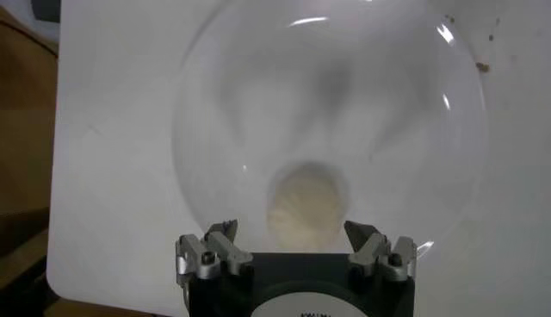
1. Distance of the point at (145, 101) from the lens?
About 30.5 centimeters from the camera.
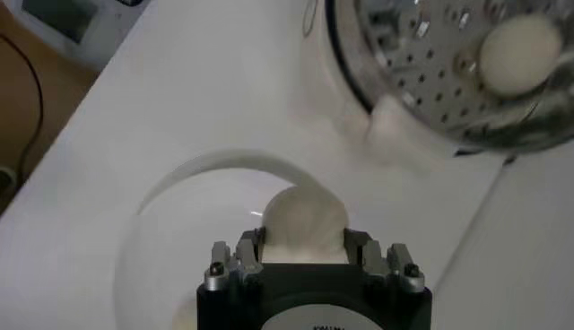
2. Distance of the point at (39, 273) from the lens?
About 37.8 centimeters from the camera.
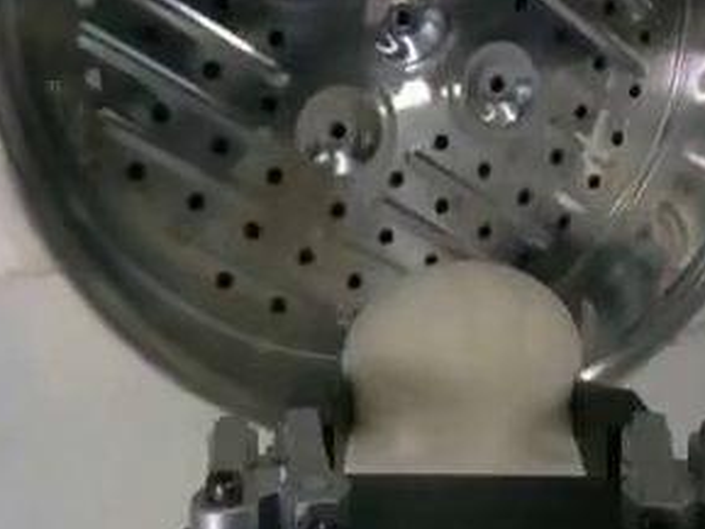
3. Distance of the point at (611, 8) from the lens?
About 34.7 centimeters from the camera.
